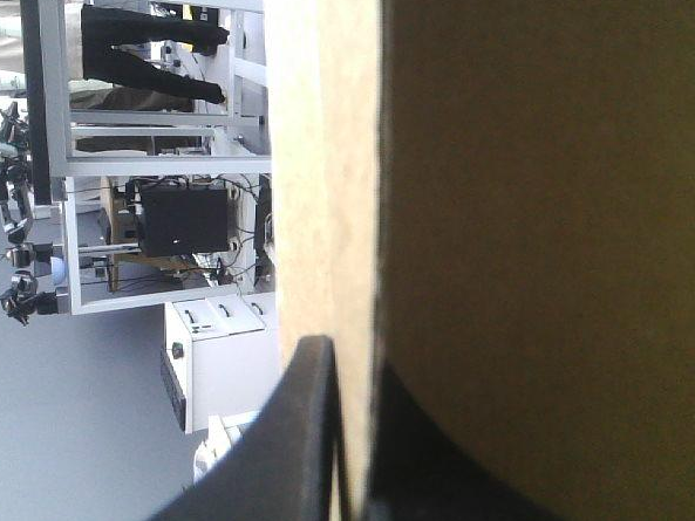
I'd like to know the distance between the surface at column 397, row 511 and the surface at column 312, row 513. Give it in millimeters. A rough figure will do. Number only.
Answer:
9
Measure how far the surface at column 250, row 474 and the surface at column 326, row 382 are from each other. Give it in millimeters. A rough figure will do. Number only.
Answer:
27
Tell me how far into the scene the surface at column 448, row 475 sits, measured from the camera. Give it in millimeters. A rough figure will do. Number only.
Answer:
71
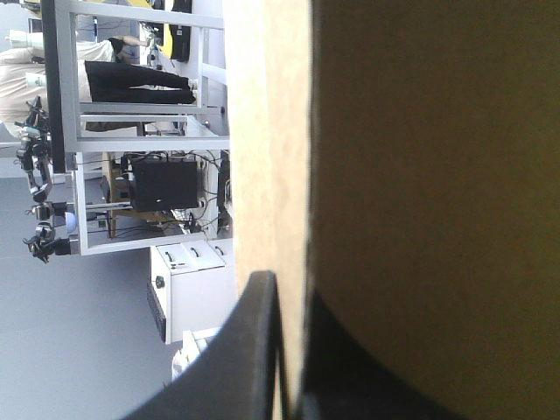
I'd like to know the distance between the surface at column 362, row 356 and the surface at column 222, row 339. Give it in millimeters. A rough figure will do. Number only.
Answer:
26
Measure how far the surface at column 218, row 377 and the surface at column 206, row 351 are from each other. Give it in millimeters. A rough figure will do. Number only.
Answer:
10
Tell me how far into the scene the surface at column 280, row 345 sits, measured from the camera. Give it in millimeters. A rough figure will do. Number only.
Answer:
100
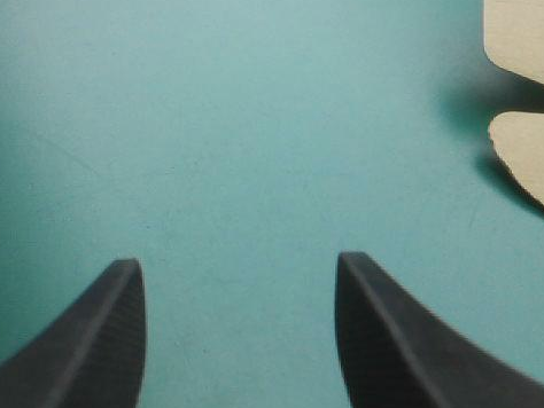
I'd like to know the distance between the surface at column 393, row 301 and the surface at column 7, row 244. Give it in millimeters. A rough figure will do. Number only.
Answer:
315
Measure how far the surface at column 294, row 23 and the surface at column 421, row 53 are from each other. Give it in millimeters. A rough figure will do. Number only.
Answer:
116
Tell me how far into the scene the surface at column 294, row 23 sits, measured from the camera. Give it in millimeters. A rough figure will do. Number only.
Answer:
513
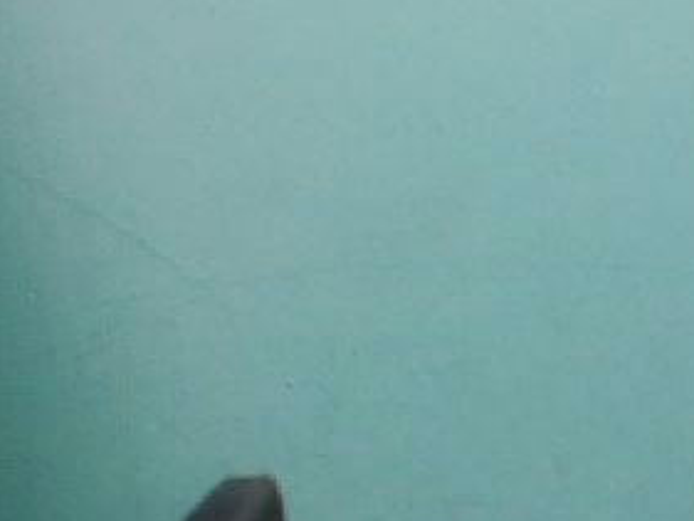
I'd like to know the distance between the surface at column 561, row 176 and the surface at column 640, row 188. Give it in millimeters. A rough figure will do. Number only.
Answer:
28
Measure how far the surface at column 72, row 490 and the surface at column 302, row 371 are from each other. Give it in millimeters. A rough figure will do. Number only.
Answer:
72
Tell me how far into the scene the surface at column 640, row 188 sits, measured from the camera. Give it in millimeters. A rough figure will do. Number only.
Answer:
415
